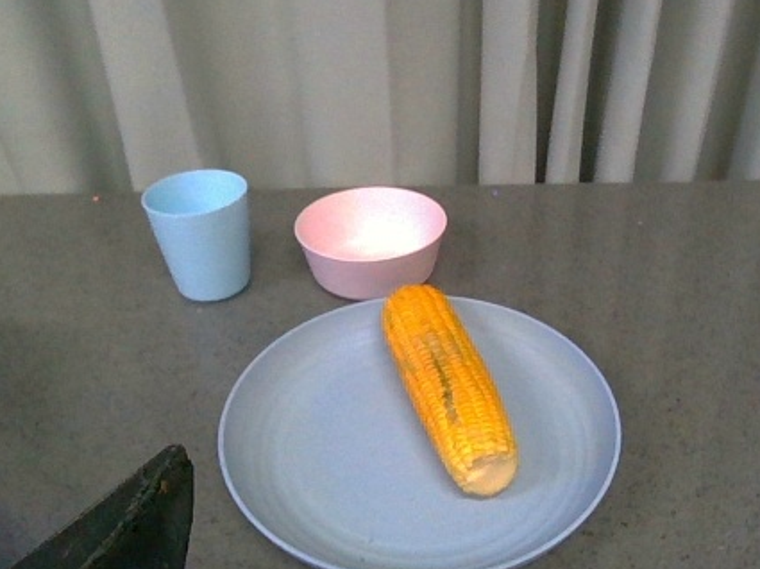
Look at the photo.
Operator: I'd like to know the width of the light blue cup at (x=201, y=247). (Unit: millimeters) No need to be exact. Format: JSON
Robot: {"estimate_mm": 64}
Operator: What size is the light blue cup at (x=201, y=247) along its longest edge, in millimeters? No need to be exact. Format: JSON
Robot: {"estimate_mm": 100}
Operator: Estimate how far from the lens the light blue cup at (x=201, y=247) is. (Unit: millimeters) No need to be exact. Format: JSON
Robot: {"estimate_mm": 511}
